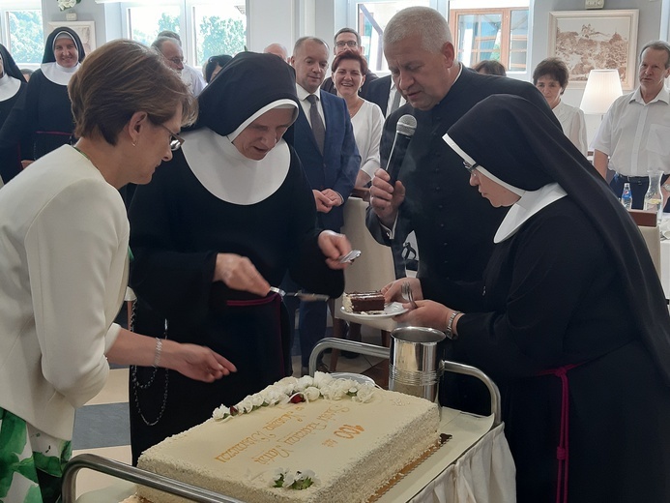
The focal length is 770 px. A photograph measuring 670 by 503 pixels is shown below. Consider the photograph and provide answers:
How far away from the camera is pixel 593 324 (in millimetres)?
1989

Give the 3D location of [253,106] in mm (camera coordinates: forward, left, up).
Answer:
(2271, 241, 429)

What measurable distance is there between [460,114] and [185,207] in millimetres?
1110

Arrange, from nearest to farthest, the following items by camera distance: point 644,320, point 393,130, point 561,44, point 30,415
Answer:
1. point 30,415
2. point 644,320
3. point 393,130
4. point 561,44

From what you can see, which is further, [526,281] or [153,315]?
[153,315]

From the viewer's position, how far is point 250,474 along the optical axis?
1424 millimetres

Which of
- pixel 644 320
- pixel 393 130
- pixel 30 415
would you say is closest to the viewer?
pixel 30 415

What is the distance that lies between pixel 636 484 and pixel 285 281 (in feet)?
9.88

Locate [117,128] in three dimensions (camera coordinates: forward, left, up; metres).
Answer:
(1.59, 0.45, 0.26)

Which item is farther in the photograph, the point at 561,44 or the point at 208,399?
the point at 561,44

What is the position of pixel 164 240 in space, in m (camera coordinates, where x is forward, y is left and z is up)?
(2.30, 0.51, 0.03)

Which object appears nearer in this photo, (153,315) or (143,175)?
(143,175)

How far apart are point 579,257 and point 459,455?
60 cm

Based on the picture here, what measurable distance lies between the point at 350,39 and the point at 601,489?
15.1 ft

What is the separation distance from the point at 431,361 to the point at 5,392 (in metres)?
0.98

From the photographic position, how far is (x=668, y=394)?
79.4 inches

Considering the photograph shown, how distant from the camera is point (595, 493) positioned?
2047mm

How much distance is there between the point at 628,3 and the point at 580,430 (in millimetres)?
7496

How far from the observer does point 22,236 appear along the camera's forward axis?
54.6 inches

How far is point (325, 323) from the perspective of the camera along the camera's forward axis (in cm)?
484

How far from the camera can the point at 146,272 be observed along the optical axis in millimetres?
2260

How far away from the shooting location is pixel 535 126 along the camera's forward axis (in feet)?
6.70

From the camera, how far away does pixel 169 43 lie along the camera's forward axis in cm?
651
